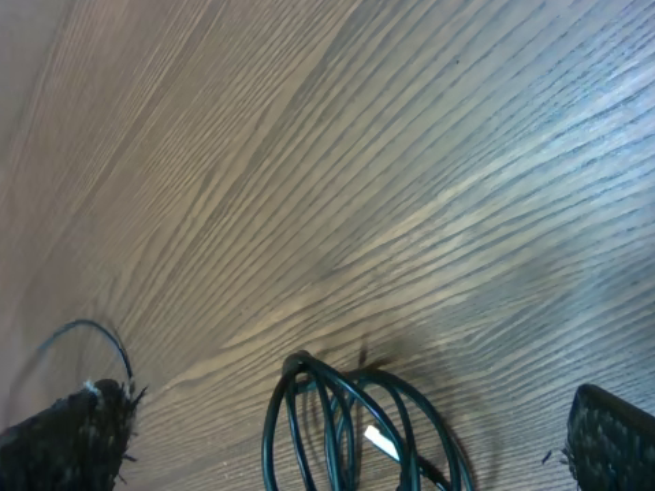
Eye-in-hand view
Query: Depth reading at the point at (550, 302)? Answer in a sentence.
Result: Relative to the camera, the point at (550, 302) sits at a depth of 210 mm.
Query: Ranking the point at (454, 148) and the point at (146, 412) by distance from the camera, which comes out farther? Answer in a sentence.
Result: Comparing the point at (454, 148) with the point at (146, 412), the object at greater depth is the point at (146, 412).
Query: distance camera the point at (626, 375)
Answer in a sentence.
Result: The distance from the camera to the point at (626, 375) comes out to 193 mm.
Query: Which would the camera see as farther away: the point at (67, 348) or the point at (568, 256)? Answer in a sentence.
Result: Measured from the camera, the farther of the point at (67, 348) and the point at (568, 256) is the point at (67, 348).
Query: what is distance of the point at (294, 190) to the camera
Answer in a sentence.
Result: Seen from the camera, the point at (294, 190) lies at a depth of 301 mm.
